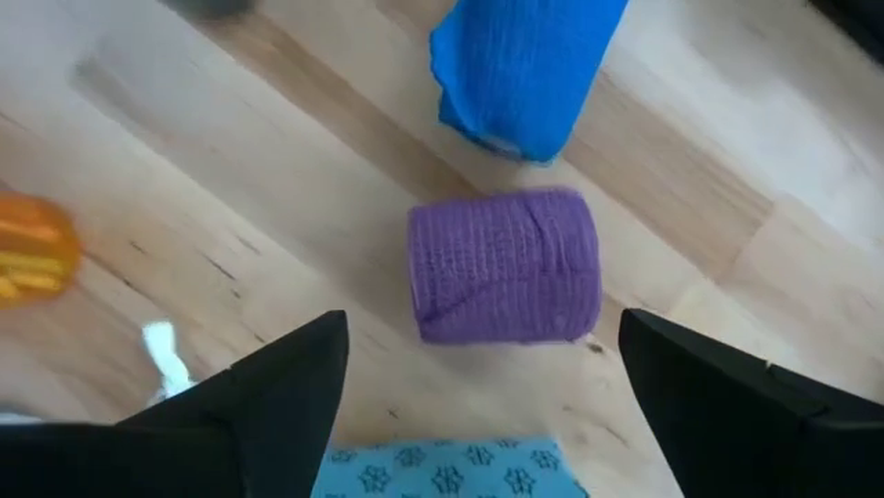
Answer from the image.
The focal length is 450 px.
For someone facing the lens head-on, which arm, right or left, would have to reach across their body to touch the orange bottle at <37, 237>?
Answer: Left
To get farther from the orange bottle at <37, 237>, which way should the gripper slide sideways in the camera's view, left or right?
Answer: Right
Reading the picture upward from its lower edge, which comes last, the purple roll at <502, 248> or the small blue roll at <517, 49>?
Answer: The small blue roll
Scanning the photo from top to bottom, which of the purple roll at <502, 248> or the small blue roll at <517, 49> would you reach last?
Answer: The purple roll
